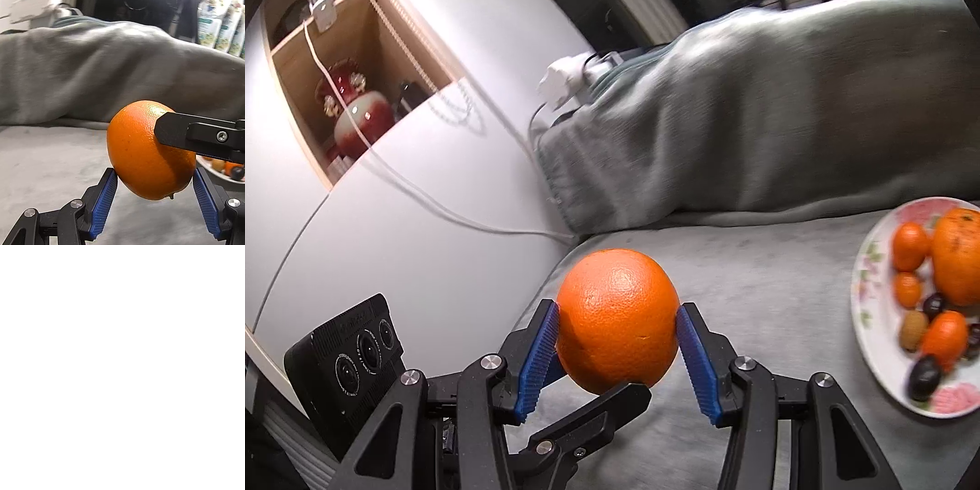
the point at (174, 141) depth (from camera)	0.086m.
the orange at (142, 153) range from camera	0.098m.
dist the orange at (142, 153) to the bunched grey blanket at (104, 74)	0.226m.
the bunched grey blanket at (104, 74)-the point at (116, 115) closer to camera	The point at (116, 115).
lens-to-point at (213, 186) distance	0.082m.
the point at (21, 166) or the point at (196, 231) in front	The point at (196, 231).
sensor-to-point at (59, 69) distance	0.282m.
